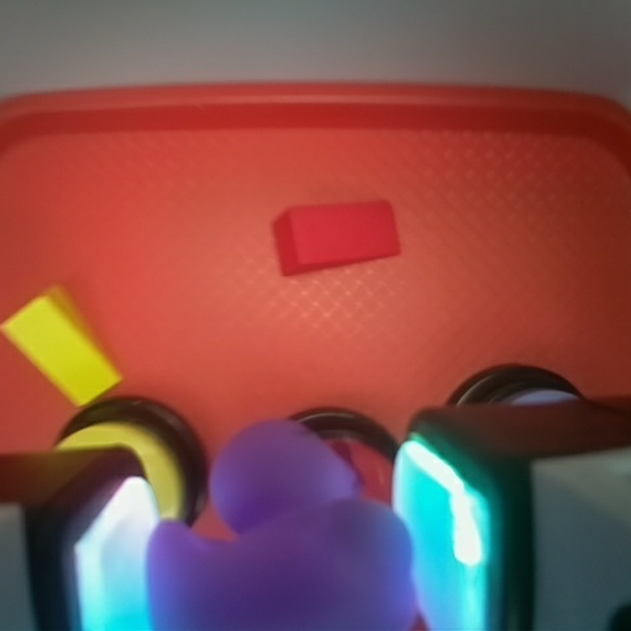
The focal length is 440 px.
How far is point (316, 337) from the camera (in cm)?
23.5
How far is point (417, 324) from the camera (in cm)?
23.3
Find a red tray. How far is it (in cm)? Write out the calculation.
Pixel: (137, 200)
Edges: (305, 85), (312, 407)
Size in the image = sqrt((312 - 305)^2 + (407 - 85)^2) = 322 px
Real size: about 16.8 cm
Depth = focal length * real size / size in the image = 440 * 16.8 / 322 = 23.0 cm
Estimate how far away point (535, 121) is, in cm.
22.3
